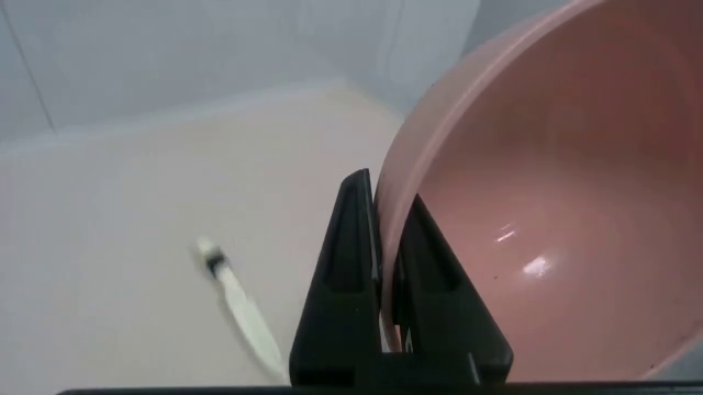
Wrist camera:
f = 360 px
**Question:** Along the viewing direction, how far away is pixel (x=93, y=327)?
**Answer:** 337 millimetres

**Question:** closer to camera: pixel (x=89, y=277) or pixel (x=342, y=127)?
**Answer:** Pixel (x=89, y=277)

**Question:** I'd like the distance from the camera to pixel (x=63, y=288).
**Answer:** 359 millimetres

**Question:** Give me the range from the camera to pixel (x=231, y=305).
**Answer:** 382 millimetres

